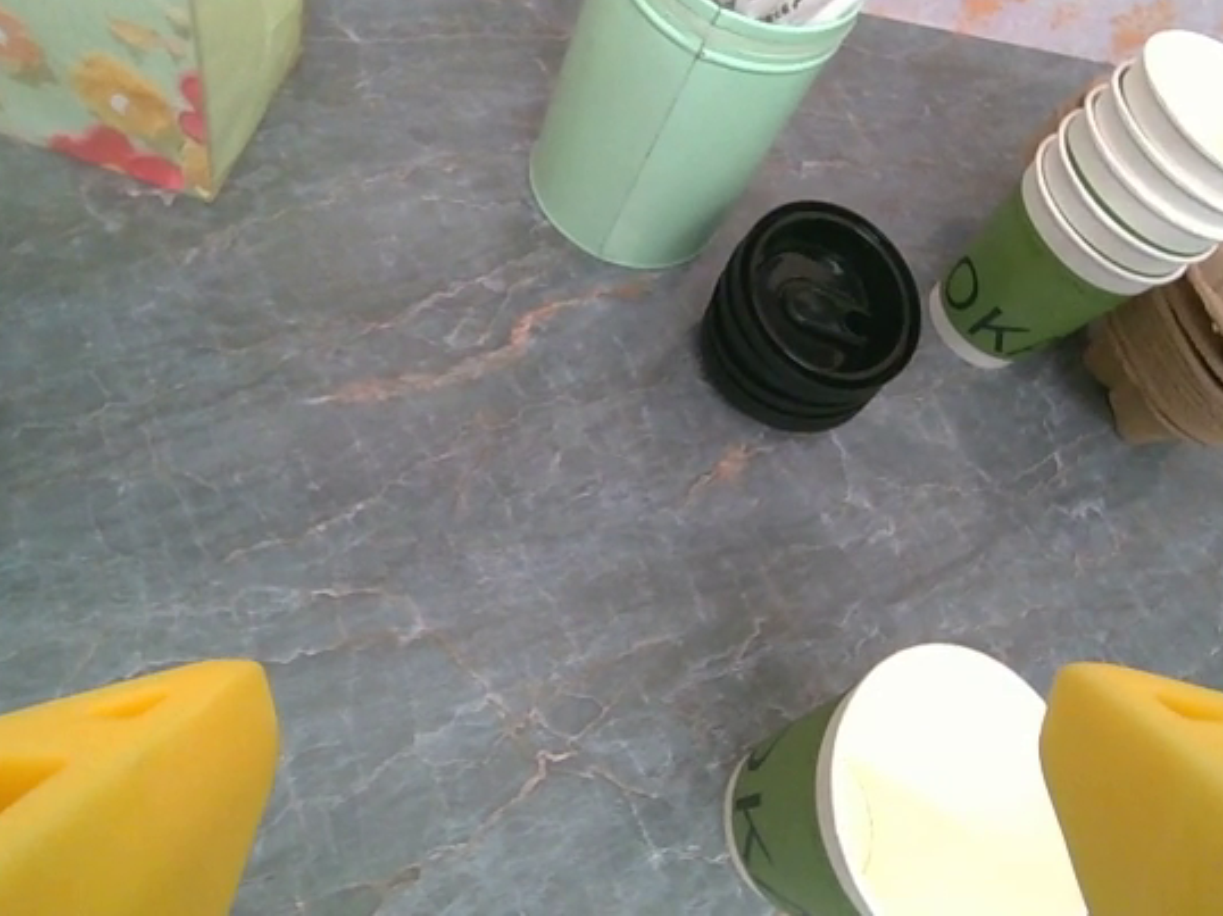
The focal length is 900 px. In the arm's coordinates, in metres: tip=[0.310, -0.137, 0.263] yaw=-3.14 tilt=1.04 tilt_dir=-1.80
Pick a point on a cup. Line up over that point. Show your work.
Cup: at (930, 792)
Spot straight below the gripper: (391, 842)
Gap right in the picture ≈ 0.142 m
Gap up in the picture ≈ 0.012 m
Picture right, in the arm's axes = (cos(yaw), sin(yaw)) = (cos(-3.14), sin(-3.14)) = (-1.000, -0.002)
Picture up, in the arm's axes = (-sin(yaw), cos(yaw)) = (0.002, -1.000)
Move = gap right × picture right + gap up × picture up = 0.142 × (-1.000, -0.002) + 0.012 × (0.002, -1.000) = (-0.142, -0.012) m
Target = tip + move = (0.310, -0.137) + (-0.142, -0.012) = (0.168, -0.149) m
Distance to move = √((-0.142)² + (-0.012)²) = 0.143 m
Already lined up (within 0.02 m)? 0.143 ≥ 0.02, so no
